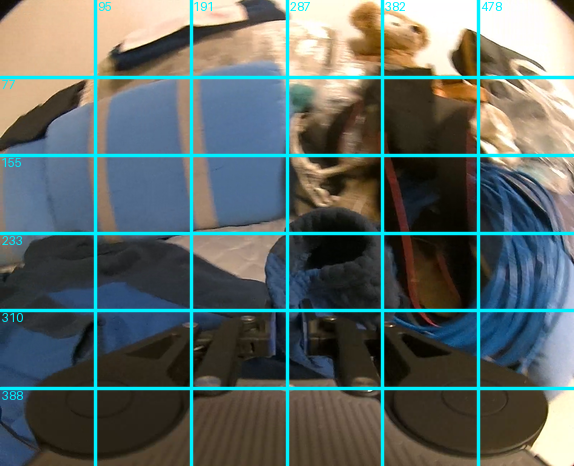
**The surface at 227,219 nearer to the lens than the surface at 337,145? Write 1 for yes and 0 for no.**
0

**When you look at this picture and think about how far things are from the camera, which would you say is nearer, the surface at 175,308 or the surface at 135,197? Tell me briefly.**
The surface at 175,308, I think.

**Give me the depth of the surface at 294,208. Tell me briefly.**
Maybe 21.1 in.

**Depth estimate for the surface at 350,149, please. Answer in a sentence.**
It's roughly 16.7 in from the lens.

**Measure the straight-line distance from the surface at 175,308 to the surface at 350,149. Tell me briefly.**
About 14.5 in apart.

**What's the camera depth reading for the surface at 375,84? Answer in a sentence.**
The depth is 15.6 in.

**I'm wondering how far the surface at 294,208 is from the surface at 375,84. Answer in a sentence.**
I'd say 11.5 in.

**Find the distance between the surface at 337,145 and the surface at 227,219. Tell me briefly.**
roughly 9.9 in

